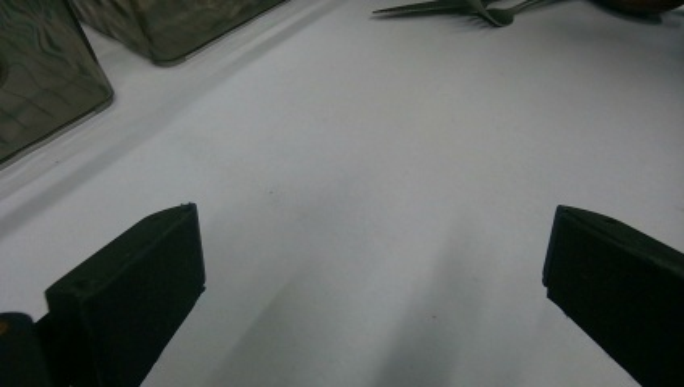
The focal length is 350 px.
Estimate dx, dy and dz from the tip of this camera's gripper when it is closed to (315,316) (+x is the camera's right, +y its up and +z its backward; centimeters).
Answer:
(-1.9, -3.6, -0.9)

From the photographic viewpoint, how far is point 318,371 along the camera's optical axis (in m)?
0.11

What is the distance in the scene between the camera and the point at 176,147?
0.16m

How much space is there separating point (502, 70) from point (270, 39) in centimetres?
14.8

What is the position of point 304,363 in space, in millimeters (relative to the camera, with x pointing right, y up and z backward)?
(-12, -55, -113)

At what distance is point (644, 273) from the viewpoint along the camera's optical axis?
61mm

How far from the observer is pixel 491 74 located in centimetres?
21.7

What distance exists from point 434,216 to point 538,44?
178mm

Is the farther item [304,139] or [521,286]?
[304,139]

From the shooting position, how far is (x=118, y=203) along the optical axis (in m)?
0.14

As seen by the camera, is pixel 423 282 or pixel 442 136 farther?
pixel 442 136

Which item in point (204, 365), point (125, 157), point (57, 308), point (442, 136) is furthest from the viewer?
point (442, 136)

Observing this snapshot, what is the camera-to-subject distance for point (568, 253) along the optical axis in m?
0.08

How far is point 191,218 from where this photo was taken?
77mm

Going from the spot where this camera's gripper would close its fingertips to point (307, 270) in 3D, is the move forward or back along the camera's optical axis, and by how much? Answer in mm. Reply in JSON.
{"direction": "forward", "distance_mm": 19}

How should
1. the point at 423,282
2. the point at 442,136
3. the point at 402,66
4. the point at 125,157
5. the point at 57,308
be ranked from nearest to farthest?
the point at 57,308, the point at 423,282, the point at 125,157, the point at 442,136, the point at 402,66

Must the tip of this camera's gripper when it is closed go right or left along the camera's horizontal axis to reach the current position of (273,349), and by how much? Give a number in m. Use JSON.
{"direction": "left", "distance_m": 0.032}

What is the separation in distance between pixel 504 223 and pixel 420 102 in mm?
82

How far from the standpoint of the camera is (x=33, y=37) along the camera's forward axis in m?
0.13

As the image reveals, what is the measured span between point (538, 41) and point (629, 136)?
3.76 inches

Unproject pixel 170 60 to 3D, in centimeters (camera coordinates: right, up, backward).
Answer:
(-9.4, 7.3, -19.1)

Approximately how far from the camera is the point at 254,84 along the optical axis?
0.19 metres

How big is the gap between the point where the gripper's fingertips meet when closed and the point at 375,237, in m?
0.03

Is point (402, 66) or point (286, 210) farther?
point (402, 66)

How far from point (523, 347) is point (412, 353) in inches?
1.60

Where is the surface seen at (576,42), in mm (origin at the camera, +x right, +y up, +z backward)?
(169, 109, -251)

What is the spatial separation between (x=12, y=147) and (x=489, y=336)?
0.20 meters
